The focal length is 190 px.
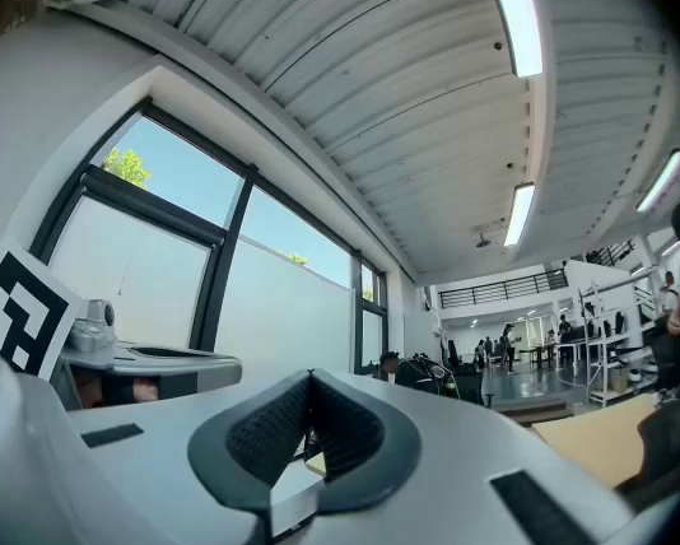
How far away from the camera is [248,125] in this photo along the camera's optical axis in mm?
978

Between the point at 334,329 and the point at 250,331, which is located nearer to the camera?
the point at 250,331

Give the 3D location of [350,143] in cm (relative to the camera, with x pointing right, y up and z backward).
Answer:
(11.6, 108.2, -145.9)

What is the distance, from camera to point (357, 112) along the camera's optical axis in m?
1.208

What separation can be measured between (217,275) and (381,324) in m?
2.496

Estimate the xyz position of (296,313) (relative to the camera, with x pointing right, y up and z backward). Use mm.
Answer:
(-350, -335, -1497)

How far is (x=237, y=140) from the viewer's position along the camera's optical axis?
1.064m

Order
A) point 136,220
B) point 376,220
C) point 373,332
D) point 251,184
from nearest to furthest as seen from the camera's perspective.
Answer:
point 136,220 → point 251,184 → point 376,220 → point 373,332

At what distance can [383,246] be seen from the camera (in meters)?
2.676

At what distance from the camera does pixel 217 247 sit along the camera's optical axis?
3.182 feet

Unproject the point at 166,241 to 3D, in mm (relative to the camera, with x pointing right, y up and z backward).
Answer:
(-896, 172, -759)

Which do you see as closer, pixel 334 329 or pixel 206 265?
pixel 206 265

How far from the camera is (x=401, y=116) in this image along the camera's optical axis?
122.3 cm

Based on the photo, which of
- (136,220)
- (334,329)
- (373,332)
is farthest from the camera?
(373,332)

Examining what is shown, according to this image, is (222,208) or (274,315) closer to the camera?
(222,208)

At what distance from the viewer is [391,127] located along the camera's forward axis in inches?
51.99

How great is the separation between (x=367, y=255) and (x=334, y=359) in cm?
150.1

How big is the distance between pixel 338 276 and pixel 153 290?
1763 mm

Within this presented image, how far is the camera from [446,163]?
62.90 inches

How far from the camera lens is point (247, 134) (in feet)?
3.388

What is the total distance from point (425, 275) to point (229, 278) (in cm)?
391.9

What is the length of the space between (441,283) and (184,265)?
13.855ft

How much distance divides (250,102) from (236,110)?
10.4 centimetres
